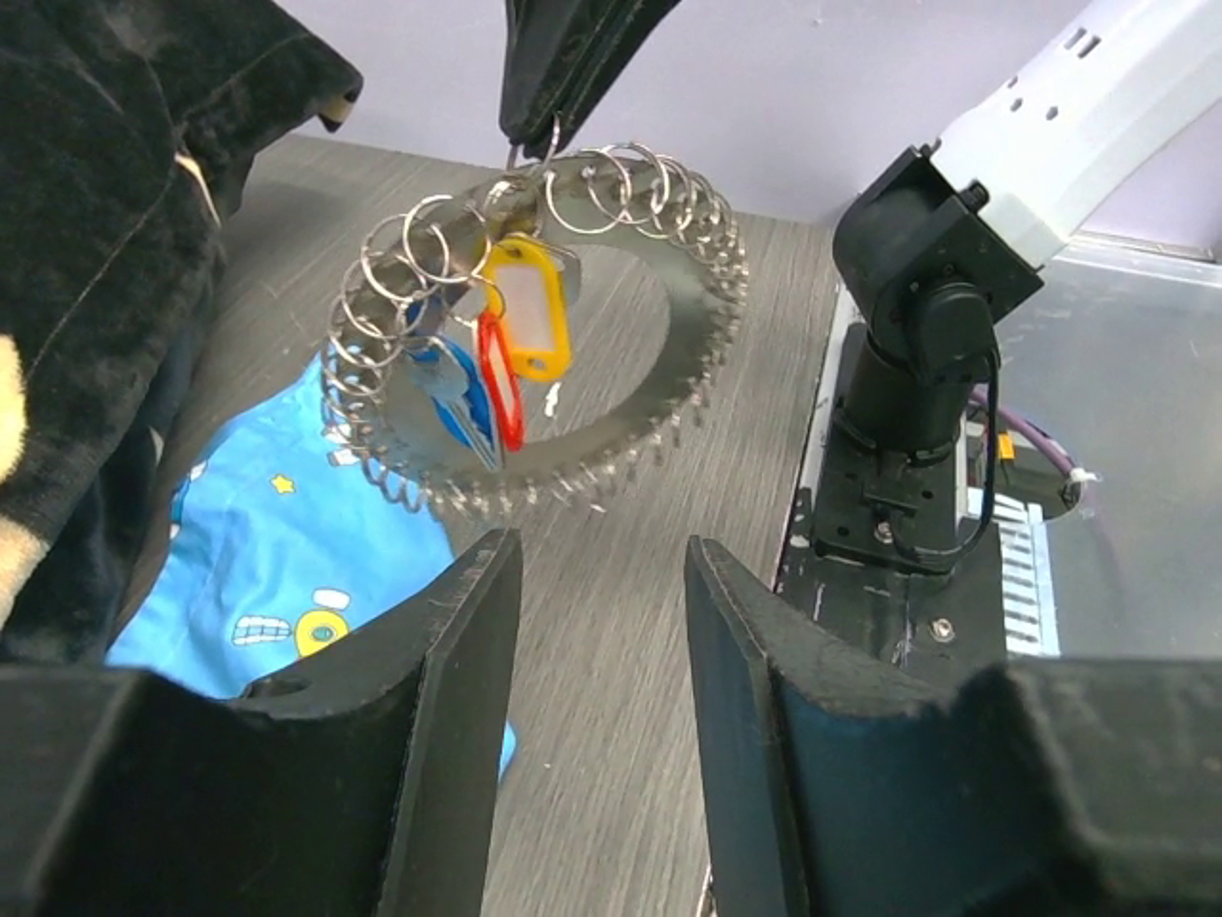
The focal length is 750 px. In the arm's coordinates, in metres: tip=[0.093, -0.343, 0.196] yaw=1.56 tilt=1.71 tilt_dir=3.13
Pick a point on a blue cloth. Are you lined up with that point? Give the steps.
Blue cloth: pixel (273, 572)
Going straight down, the gripper lands at: (597, 872)
Error right in the image ≈ -0.145 m
Error up in the image ≈ 0.111 m
Image right, in the arm's axes = (cos(yaw), sin(yaw)) = (cos(1.56), sin(1.56)) = (0.011, 1.000)
Image up, in the arm's axes = (-sin(yaw), cos(yaw)) = (-1.000, 0.011)
Move = error right × image right + error up × image up = -0.145 × (0.011, 1.000) + 0.111 × (-1.000, 0.011) = (-0.113, -0.144) m
Goal = tip + move = (0.093, -0.343) + (-0.113, -0.144) = (-0.020, -0.487) m
Length of the move = √((-0.113)² + (-0.144)²) = 0.183 m
Lined up (within 0.02 m)? 0.183 ≥ 0.02, so no
